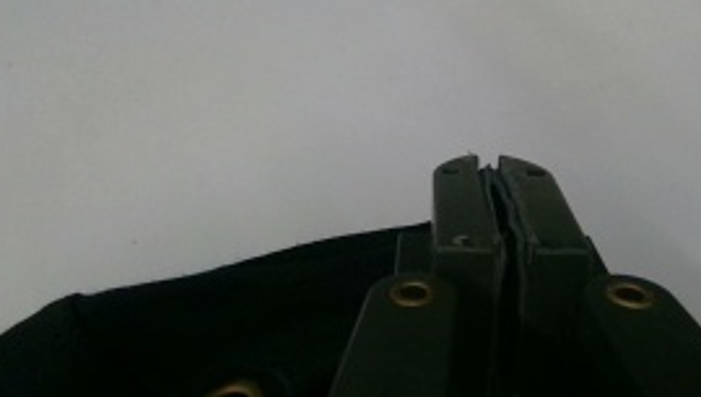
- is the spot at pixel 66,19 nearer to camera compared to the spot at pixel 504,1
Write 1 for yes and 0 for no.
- 0
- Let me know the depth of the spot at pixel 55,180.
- About 10.2 inches from the camera.
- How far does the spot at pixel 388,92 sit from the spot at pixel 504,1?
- It comes to 2.7 inches.
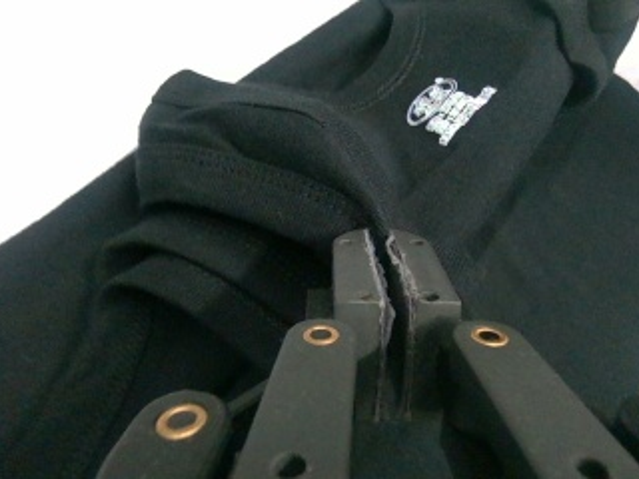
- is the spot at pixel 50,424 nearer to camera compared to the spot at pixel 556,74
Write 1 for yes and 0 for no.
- 1
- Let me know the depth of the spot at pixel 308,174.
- About 4.3 inches from the camera.
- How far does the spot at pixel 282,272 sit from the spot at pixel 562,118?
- It comes to 8.0 inches.
